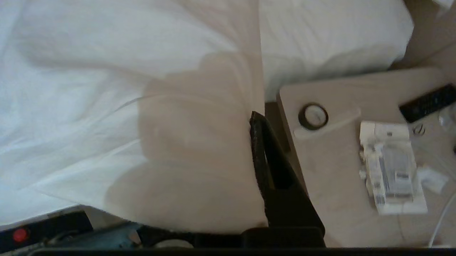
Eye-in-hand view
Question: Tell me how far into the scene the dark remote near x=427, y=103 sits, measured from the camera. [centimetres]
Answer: 53.6 cm.

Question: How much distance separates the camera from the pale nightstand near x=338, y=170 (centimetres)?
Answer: Around 45.5 cm.

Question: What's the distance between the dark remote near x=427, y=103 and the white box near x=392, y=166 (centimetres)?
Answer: It's about 21.1 cm.

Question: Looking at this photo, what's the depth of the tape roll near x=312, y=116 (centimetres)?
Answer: The camera is 46.0 cm from the tape roll near x=312, y=116.

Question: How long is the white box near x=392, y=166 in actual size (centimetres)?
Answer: Approximately 18.7 cm.

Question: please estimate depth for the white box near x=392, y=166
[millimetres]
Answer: Its depth is about 459 mm.

